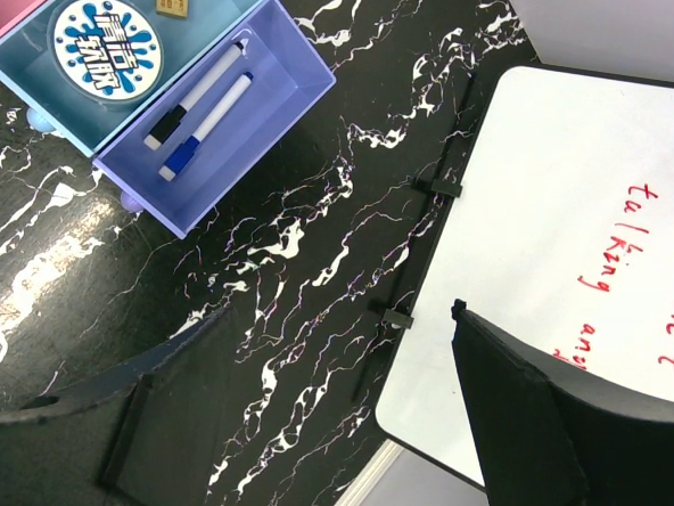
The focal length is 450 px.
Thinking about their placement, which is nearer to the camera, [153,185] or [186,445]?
[186,445]

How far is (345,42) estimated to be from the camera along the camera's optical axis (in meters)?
0.413

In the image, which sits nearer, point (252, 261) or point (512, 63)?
point (252, 261)

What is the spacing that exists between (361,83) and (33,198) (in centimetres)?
29.3

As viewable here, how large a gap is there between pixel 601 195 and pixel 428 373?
241 millimetres

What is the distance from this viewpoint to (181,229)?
1.060 feet

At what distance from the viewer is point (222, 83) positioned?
1.214ft

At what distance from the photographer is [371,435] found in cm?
51.9

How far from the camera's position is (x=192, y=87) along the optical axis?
360 millimetres

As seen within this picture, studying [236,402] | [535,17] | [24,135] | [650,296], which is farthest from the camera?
[535,17]

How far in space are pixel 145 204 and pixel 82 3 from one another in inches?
4.79

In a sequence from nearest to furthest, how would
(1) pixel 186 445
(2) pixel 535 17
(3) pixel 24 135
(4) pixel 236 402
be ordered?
(1) pixel 186 445
(3) pixel 24 135
(4) pixel 236 402
(2) pixel 535 17

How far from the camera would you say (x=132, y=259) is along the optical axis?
0.375 metres

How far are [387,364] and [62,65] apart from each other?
0.386m

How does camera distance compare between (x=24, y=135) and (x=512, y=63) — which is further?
(x=512, y=63)

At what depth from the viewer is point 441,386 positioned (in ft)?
1.488

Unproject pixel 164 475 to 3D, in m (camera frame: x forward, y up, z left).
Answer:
(0.091, -0.046, 0.036)

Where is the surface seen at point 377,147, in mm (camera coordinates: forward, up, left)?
(448, 105, -41)

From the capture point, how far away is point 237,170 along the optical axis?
1.105 ft

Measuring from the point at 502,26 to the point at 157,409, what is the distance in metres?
0.528

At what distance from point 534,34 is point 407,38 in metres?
0.167

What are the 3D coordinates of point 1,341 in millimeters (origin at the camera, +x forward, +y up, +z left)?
(347, -68, 260)

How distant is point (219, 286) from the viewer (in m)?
0.409
